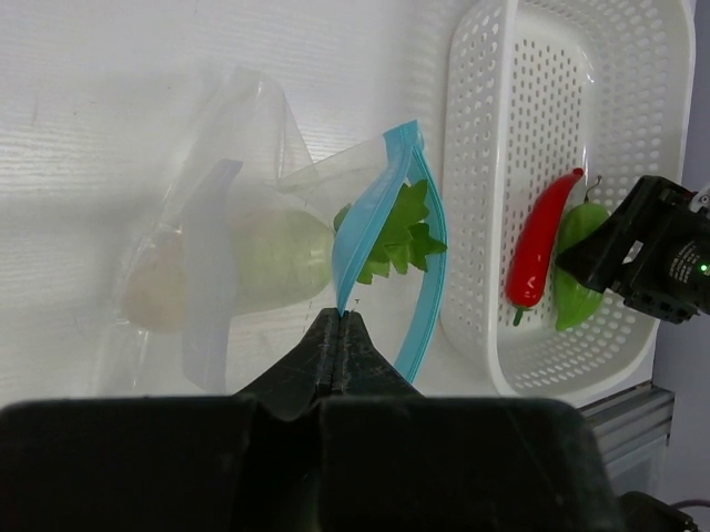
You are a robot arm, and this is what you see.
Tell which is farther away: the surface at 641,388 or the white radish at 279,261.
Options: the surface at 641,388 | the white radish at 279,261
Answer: the surface at 641,388
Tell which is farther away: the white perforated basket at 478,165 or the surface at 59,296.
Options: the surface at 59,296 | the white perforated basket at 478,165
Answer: the white perforated basket at 478,165
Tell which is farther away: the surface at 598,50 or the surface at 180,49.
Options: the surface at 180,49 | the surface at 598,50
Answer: the surface at 598,50
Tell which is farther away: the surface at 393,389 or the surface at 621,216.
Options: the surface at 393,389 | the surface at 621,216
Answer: the surface at 621,216
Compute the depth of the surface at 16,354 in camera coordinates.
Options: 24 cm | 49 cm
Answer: 24 cm
